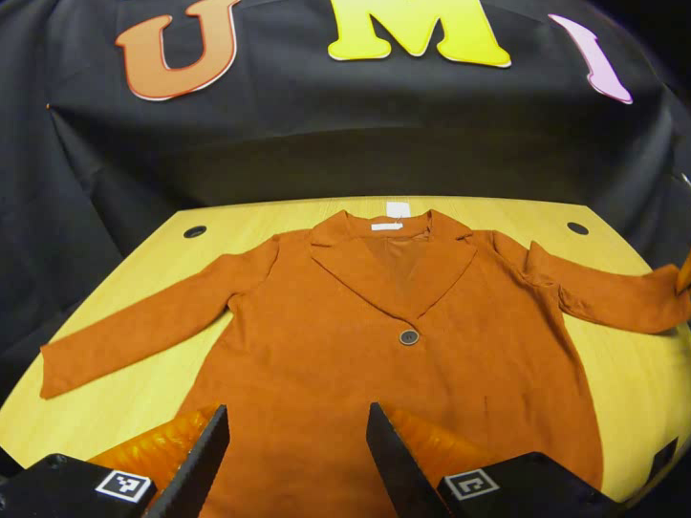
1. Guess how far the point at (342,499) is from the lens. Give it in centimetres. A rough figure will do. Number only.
17
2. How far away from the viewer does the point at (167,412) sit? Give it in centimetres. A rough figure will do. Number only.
24
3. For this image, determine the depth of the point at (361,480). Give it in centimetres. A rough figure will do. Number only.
18
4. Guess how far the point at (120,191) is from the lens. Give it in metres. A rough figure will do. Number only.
0.61
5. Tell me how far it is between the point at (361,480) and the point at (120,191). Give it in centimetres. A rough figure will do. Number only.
83
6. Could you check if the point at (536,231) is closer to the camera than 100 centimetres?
Yep
